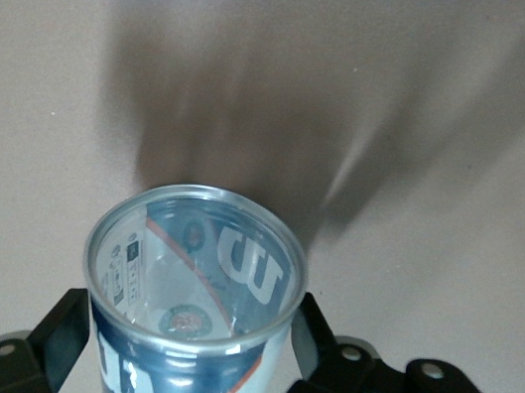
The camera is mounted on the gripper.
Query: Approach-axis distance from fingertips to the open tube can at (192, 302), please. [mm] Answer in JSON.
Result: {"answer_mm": 7}
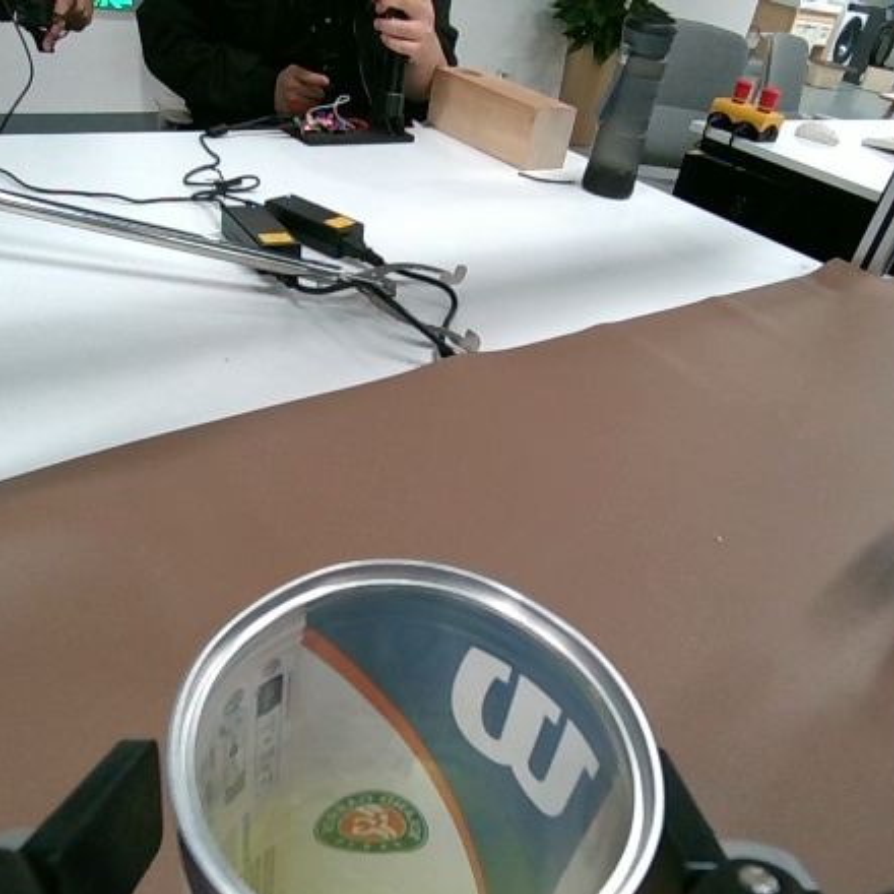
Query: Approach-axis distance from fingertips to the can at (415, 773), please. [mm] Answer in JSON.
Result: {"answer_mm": 9}
